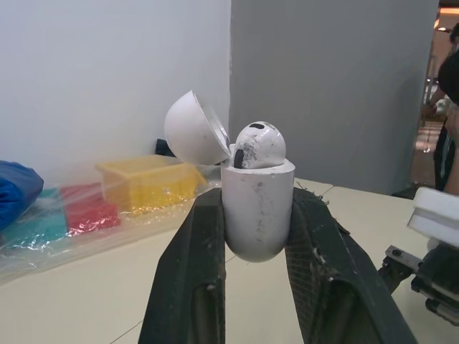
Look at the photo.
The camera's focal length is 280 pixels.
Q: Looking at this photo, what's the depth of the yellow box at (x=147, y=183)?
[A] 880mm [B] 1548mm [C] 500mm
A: [C] 500mm
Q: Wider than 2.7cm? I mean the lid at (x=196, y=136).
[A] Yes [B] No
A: [B] No
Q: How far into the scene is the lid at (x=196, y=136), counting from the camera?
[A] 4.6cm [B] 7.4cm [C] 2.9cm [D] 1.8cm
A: [B] 7.4cm
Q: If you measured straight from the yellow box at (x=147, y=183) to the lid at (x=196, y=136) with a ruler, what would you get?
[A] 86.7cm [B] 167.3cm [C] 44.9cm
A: [C] 44.9cm
